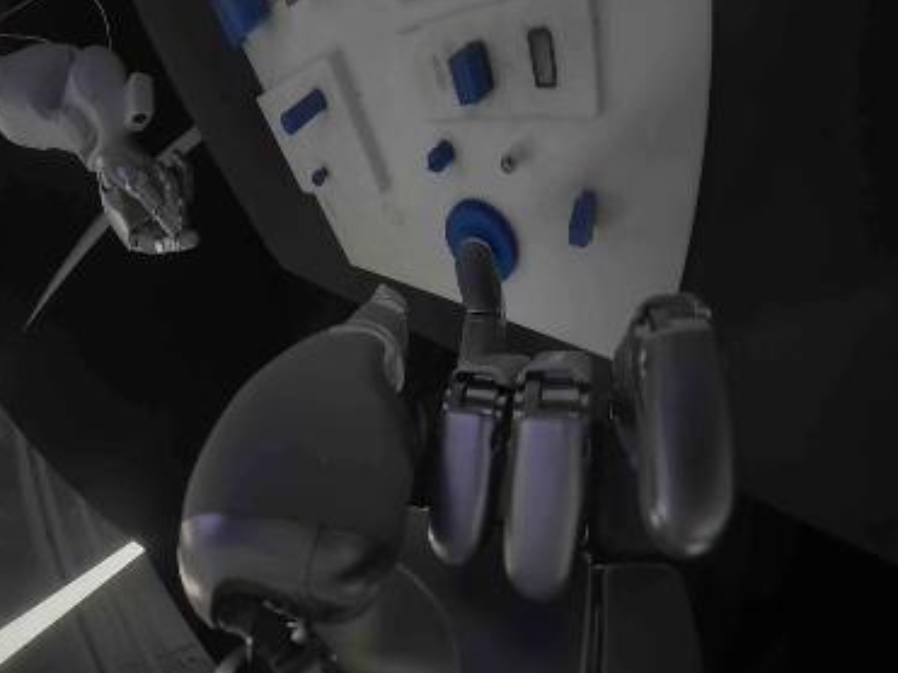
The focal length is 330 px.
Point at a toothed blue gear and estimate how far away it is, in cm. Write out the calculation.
Pixel: (473, 219)
Endpoints: (447, 218), (517, 251)
Size in the image = sqrt((517 - 447)^2 + (251 - 218)^2) = 77 px
Real size: about 5.6 cm
Distance = focal length * real size / size in the image = 330 * 5.6 / 77 = 24.0 cm
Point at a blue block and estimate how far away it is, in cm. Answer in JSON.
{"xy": [468, 68], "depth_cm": 14.0}
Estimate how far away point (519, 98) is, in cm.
15.0
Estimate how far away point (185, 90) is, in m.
0.441
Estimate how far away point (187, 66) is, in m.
0.380
